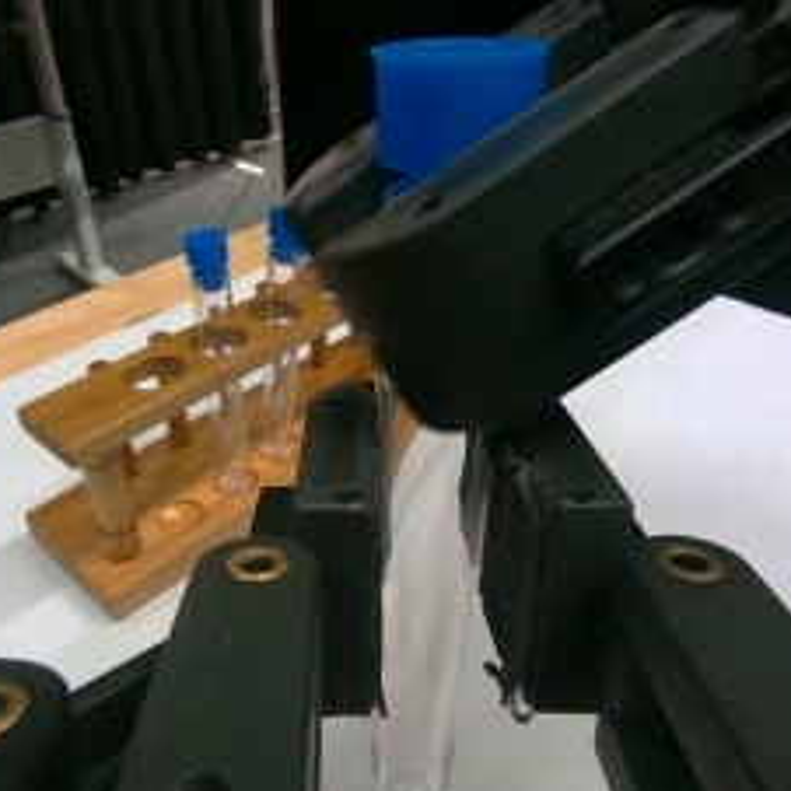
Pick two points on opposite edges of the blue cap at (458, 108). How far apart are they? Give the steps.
True span ~ 1.4 cm
Endpoints: (380, 114), (533, 103)
Span in the image = sqrt((533 - 380)**2 + (114 - 103)**2) = 153 px
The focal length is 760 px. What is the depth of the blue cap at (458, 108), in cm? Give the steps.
Depth = focal length * true span / span in the image = 760 * 1.4 / 153 = 7.0 cm
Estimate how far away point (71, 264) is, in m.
1.91
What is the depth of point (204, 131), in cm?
253.2
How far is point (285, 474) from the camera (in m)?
0.34
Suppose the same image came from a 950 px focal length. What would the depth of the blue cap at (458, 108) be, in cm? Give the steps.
Depth = focal length * true span / span in the image = 950 * 1.4 / 153 = 8.7 cm
